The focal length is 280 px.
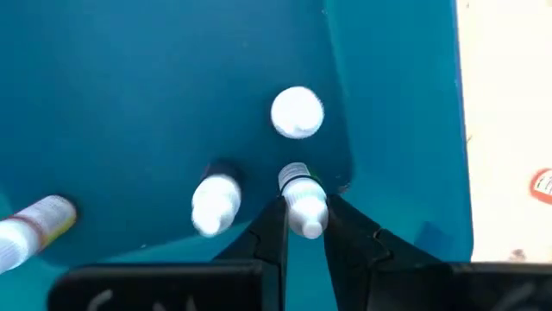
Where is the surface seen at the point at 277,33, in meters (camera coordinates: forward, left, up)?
(0.123, 0.000, 0.055)

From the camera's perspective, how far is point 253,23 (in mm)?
121

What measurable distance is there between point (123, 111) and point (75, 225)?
0.205ft

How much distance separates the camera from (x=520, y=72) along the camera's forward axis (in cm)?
13.7

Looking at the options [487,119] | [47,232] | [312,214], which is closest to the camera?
[312,214]

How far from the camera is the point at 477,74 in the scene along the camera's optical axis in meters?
0.136

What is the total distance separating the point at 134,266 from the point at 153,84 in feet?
0.349

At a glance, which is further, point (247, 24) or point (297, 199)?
point (247, 24)

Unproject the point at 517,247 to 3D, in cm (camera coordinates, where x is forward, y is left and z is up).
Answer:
(16.3, -14.3, -5.3)

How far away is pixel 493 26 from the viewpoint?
0.428ft

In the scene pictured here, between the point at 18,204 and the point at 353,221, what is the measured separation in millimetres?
153

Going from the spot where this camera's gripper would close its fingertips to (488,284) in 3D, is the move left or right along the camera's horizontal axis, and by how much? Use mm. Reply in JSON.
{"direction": "right", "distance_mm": 16}

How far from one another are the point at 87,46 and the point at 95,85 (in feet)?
0.052

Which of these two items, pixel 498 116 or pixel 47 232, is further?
pixel 498 116

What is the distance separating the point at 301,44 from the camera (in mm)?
125

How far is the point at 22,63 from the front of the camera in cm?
11.6

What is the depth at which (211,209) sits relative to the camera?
4.23 inches

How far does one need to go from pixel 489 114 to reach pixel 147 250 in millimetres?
189

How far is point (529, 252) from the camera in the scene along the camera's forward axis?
0.165m

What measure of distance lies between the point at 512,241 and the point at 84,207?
23.5 centimetres

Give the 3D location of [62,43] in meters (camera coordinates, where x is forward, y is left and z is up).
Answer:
(0.116, 0.090, 0.048)

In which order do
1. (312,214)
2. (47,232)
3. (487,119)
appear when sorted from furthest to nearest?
(487,119) → (47,232) → (312,214)

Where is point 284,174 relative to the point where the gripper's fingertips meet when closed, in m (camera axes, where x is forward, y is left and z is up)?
(0.019, 0.007, 0.011)

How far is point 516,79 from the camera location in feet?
0.453

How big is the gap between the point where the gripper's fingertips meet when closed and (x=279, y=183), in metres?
0.021

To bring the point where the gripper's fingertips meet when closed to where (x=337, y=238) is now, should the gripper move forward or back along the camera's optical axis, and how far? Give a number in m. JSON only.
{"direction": "back", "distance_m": 0.029}
